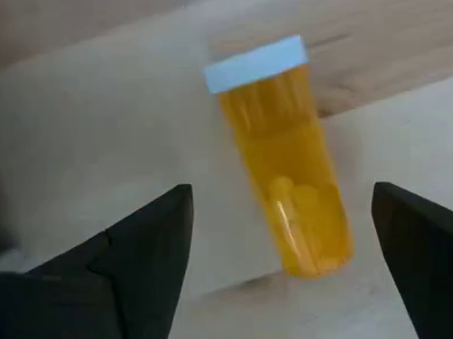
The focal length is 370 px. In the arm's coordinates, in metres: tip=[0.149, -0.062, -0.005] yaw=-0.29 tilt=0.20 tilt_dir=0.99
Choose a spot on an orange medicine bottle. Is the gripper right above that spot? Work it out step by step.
Orange medicine bottle: at (286, 155)
Spot straight below the gripper: (283, 200)
Gap right in the image: about 0.001 m
Gap up in the image: about 0.014 m
Image right, in the arm's axes = (cos(yaw), sin(yaw)) = (cos(-0.29), sin(-0.29)) = (0.958, -0.286)
Image up, in the arm's axes = (-sin(yaw), cos(yaw)) = (0.286, 0.958)
Move = gap right * image right + gap up * image up = 0.001 * (0.958, -0.286) + 0.014 * (0.286, 0.958) = (0.005, 0.013) m
Target = tip + move = (0.149, -0.062) + (0.005, 0.013) = (0.154, -0.049) m
Length of the move = sqrt(0.005^2 + 0.013^2) = 0.014 m
Lined up (within 0.02 m)? 0.014 < 0.02, so yes
